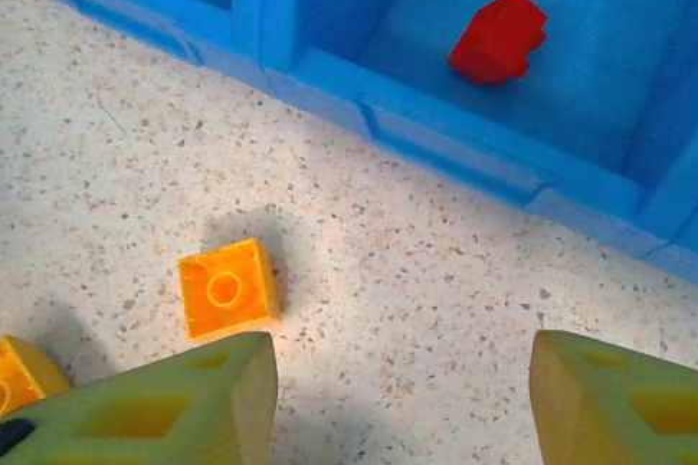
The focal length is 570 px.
Moving sideways at a steady speed, the small orange lego located at (229, 288) would exit the picture quickest by heading which way, right or left?
1. left 2. right
1. left
Suppose the gripper picks items starting from the bottom of the frame and working up. Which of the small orange lego located at (229, 288) or the red lego located at (500, 38) does it pick second?
1. the small orange lego 2. the red lego
2. the red lego
Packing a shelf left to right in the order shown in the photo, does the red lego located at (500, 38) go in before or after the small orange lego located at (229, 288)?
1. after 2. before
1. after
Treating the image as a 2D array with row 0 at the bottom, is the small orange lego located at (229, 288) in a higher-numbered row than the red lego located at (500, 38)?
1. yes 2. no
2. no
